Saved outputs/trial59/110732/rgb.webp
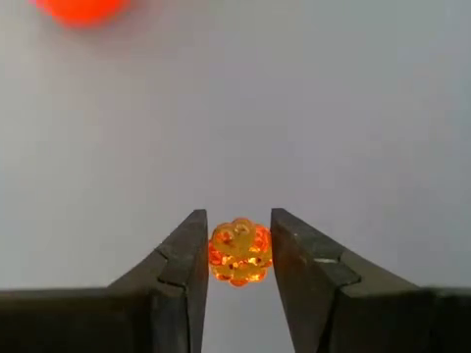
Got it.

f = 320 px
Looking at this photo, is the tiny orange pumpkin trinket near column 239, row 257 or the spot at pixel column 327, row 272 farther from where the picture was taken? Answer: tiny orange pumpkin trinket near column 239, row 257
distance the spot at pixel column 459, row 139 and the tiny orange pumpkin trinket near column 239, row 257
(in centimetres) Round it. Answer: 14
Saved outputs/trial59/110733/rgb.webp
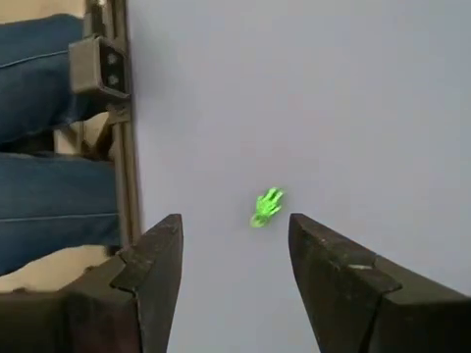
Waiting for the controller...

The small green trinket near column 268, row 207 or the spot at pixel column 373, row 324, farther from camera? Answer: small green trinket near column 268, row 207
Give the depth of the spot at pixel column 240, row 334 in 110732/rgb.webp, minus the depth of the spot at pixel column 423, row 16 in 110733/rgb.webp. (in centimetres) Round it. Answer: -9
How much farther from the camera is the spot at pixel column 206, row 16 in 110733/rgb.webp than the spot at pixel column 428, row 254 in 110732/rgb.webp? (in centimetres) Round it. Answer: 13
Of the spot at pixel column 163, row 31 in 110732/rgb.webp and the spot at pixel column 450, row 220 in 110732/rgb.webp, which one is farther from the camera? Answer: spot at pixel column 163, row 31 in 110732/rgb.webp
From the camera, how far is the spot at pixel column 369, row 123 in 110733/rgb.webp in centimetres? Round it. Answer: 26
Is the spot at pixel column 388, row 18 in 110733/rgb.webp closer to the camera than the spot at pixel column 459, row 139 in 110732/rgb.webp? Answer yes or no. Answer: No
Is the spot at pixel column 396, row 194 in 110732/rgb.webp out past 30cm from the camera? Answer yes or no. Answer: No
